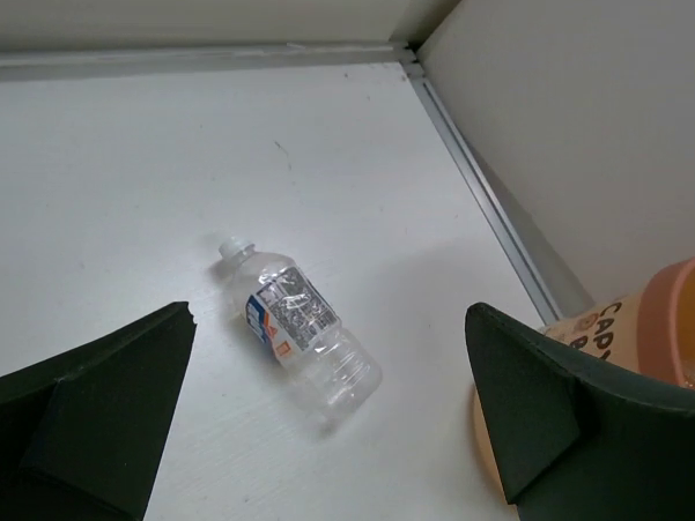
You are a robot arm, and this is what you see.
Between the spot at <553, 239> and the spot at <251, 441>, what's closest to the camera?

the spot at <251, 441>

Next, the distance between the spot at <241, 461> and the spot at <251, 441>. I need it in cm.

1.8 cm

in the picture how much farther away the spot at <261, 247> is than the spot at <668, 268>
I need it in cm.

11.7 cm

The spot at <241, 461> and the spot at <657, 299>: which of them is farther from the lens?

the spot at <241, 461>

